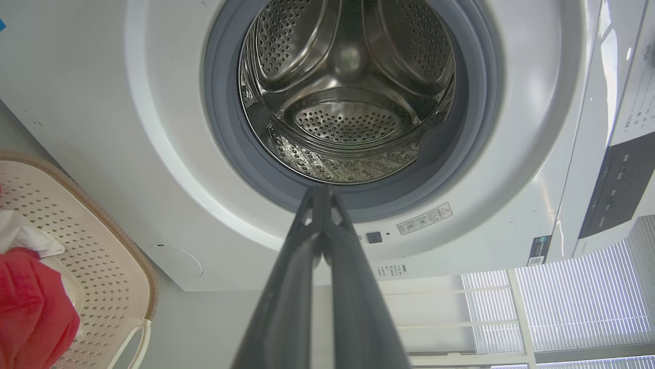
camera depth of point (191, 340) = 59 cm
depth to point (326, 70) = 63 cm
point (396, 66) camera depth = 60 cm
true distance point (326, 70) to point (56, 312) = 66 cm
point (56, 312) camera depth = 32 cm
